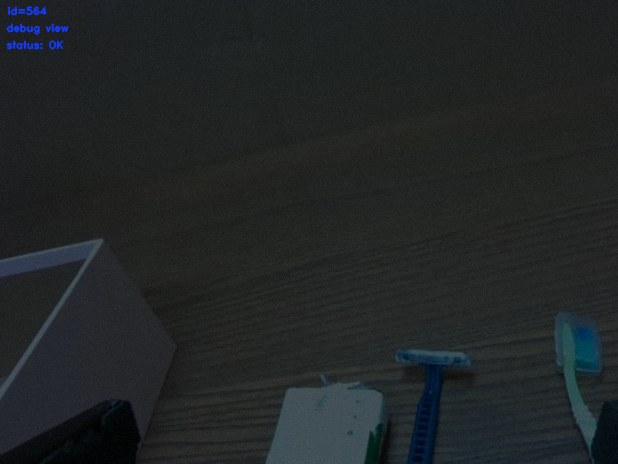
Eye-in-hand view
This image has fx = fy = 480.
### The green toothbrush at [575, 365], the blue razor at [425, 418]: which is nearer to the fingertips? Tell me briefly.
Closest is the blue razor.

